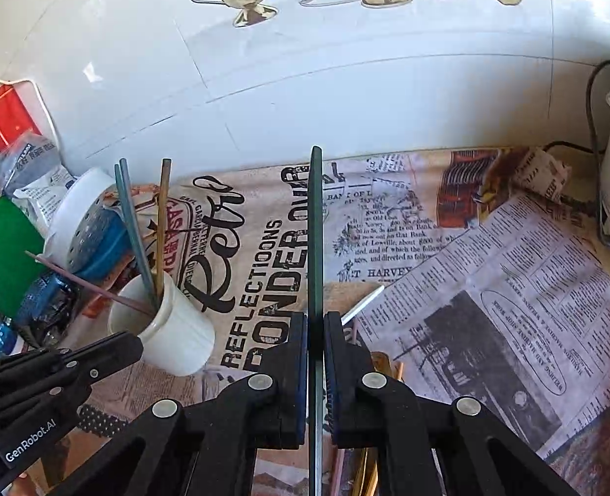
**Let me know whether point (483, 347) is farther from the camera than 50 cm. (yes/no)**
no

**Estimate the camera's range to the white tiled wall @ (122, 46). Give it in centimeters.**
29.2 cm

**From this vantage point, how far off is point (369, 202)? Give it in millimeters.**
387 mm

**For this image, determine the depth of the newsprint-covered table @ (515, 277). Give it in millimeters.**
254 mm

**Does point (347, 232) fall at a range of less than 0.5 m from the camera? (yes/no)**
yes

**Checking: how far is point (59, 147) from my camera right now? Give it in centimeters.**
43.0 cm

